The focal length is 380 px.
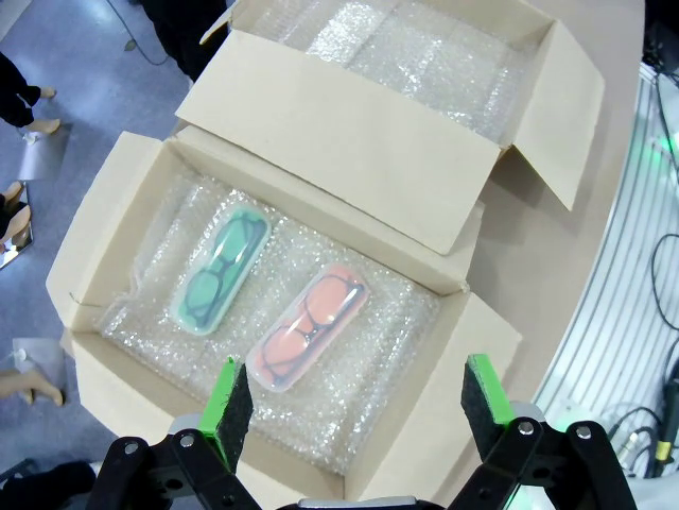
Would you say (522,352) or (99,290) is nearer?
(99,290)

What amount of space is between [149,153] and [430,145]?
313 millimetres

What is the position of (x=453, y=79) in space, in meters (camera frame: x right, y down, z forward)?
(0.159, -0.251, 0.477)

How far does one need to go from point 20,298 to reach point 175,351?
5.155ft

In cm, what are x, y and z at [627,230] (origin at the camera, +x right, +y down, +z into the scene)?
(55.6, -5.9, 59.4)

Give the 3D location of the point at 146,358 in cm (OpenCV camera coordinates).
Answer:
(-24.7, 12.5, 44.2)

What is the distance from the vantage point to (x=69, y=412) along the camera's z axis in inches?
50.33

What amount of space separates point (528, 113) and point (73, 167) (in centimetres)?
179.7

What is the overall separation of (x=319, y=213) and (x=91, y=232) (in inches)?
10.68

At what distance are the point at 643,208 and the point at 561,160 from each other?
41.2 cm

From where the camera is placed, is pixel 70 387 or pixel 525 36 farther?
pixel 70 387

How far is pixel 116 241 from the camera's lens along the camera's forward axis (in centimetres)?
38.8

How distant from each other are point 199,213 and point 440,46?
411 mm

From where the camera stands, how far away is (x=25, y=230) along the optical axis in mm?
1382

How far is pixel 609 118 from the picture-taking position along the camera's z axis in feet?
1.550

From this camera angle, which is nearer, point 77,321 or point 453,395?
point 453,395

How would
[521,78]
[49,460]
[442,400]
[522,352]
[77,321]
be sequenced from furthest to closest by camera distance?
[49,460] → [521,78] → [522,352] → [77,321] → [442,400]

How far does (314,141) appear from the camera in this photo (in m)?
0.384

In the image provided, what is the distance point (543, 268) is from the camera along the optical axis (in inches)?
17.49

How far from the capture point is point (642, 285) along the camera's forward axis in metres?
0.578

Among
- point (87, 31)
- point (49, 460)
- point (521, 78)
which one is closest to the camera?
point (521, 78)

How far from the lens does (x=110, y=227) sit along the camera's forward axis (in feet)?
1.240

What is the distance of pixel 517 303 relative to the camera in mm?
440
